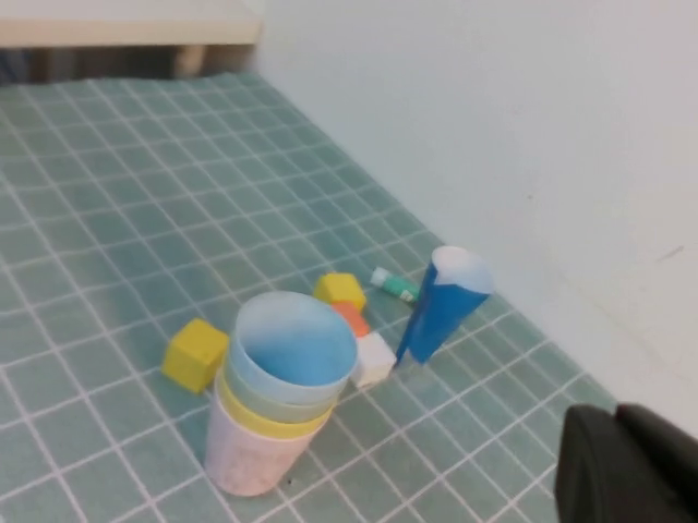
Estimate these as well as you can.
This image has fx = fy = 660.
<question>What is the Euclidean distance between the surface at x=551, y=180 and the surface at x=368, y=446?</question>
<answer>about 31.2 cm</answer>
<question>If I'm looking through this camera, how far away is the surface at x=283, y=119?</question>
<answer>about 80.8 cm</answer>
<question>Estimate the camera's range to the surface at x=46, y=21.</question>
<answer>about 71.2 cm</answer>
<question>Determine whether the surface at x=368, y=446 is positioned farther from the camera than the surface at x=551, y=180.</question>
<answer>no</answer>
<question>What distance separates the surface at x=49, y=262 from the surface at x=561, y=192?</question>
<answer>about 45.5 cm</answer>
